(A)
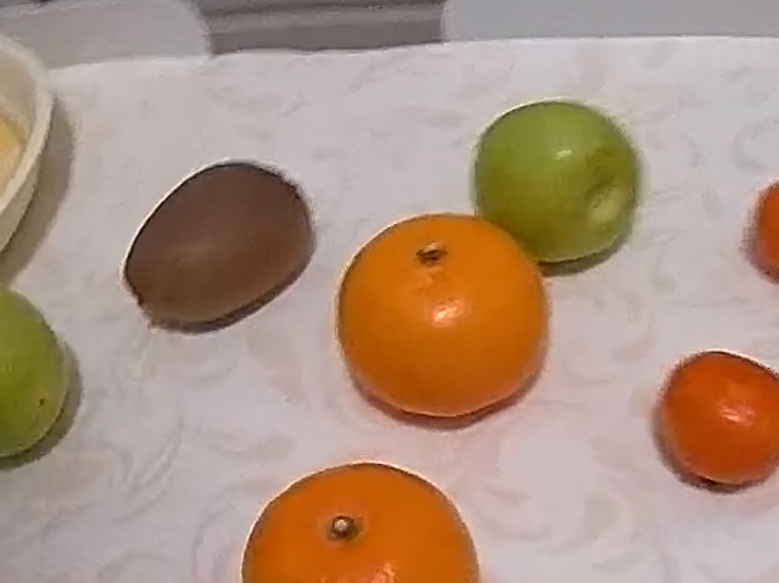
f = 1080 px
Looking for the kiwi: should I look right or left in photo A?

left

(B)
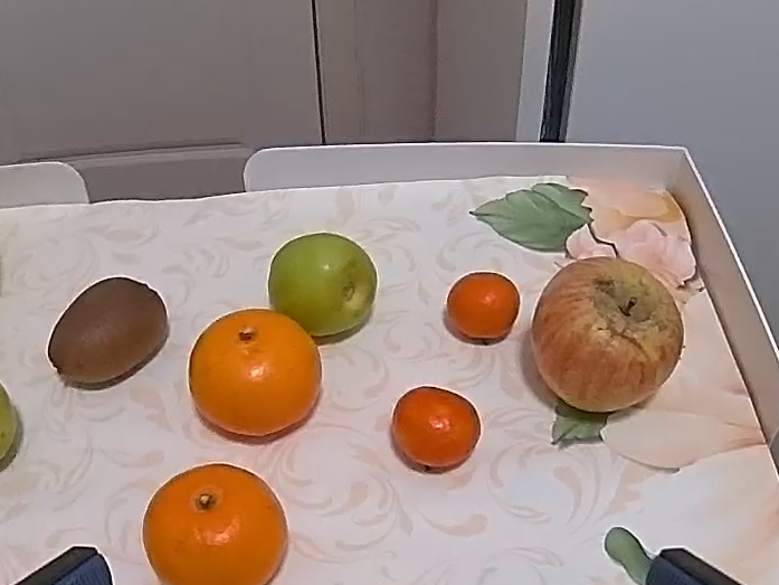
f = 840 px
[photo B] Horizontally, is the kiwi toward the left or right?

left

